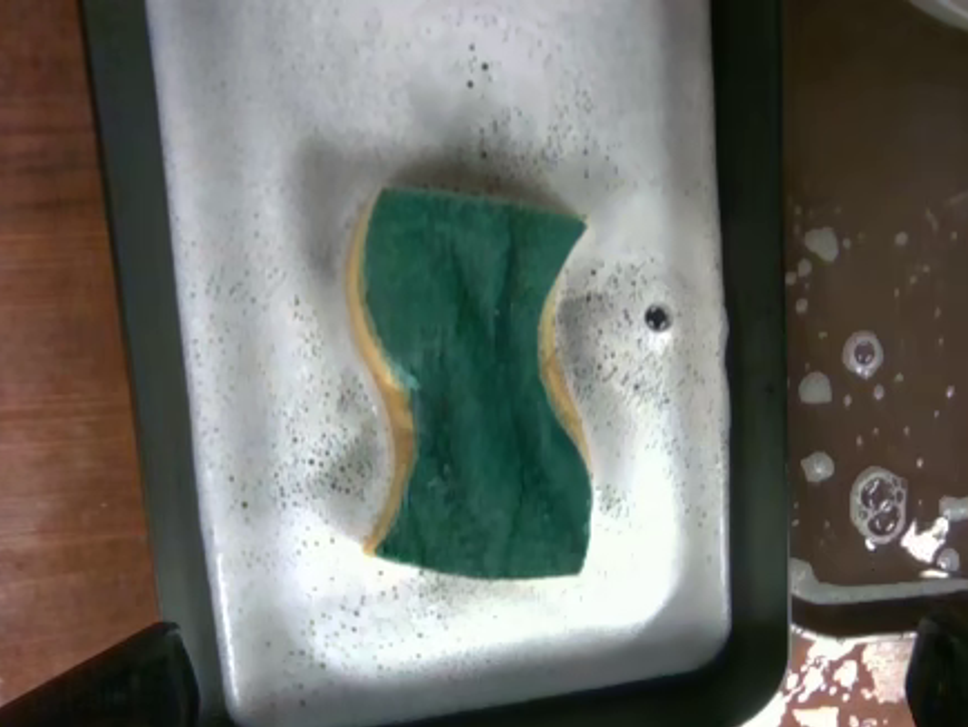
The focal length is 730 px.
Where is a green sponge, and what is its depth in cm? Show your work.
Position in the image: (478, 382)
Edges: (463, 195), (473, 576)
Apparent span = sqrt((473 - 463)**2 + (576 - 195)**2) = 381 px
True span ~ 11.5 cm
Distance from the camera = focal length * true span / apparent span = 730 * 11.5 / 381 = 22.0 cm
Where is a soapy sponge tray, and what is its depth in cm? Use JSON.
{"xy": [224, 266], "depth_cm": 22.0}
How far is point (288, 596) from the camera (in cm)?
23.5
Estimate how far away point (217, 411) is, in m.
0.22
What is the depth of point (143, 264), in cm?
21.1
